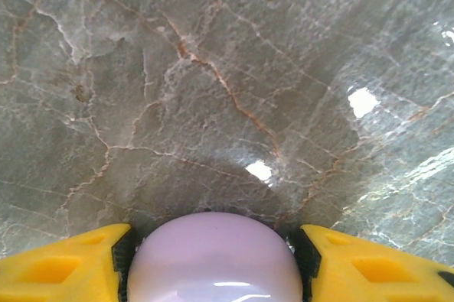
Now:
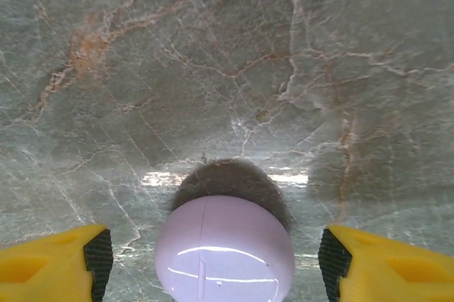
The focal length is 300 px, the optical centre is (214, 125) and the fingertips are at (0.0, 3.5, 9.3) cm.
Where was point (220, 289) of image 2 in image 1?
out of view
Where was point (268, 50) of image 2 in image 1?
[10, 21]
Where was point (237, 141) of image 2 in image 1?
[90, 137]
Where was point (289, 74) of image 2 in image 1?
[55, 28]
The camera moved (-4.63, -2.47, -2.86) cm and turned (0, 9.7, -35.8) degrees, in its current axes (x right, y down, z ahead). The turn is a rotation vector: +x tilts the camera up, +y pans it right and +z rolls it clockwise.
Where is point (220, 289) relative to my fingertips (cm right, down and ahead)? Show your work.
Match in image 1: out of view, so can't triangulate
Estimated depth ≈ 9.4 cm
Right of the camera = (x - centre x) · depth / focal length = (220 - 214) · 9.4 / 300 = 0.2 cm
Down from the camera = (y - centre y) · depth / focal length = (289 - 125) · 9.4 / 300 = 5.1 cm
Offset = (right, down, depth) - fingertips = (0.2, 5.1, 9.4) - (0.0, 3.5, 9.3) = (0.2, 1.6, 0.1) cm
Between the fingers? maybe
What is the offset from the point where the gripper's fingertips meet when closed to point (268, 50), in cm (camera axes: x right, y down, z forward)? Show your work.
Match in image 1: (10, 21)
Lens distortion: small
Corrected for the turn = (10, 21) rotated by (0, -9.7, 35.8) degrees = (47, -119)
Parallax in x = 47 - 268 = -221 px
Pixels from centre = 47 - 214 = -167 px
Depth = (focal length · move right - pixels from centre · move ahead) / parallax = (300 · (-4.63) - (-167) · (-2.86)) / (-221) = (-1389 - 477.62) / (-221) = -1866.62 / (-221) = 8.4 cm
Right of the camera = (x - centre x) · depth / focal length = (268 - 214) · 8.4 / 300 = 1.5 cm
Down from the camera = (y - centre y) · depth / focal length = (50 - 125) · 8.4 / 300 = -2.1 cm
Offset = (right, down, depth) - fingertips = (1.5, -2.1, 8.4) - (0.0, 3.5, 9.3) = (1.5, -5.6, -0.9) cm
Between the fingers? no
